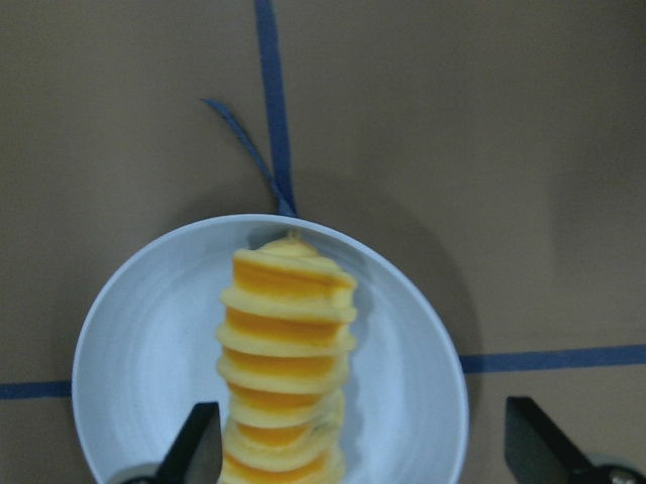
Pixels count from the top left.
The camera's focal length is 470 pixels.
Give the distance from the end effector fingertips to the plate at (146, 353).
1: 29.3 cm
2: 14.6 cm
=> 2
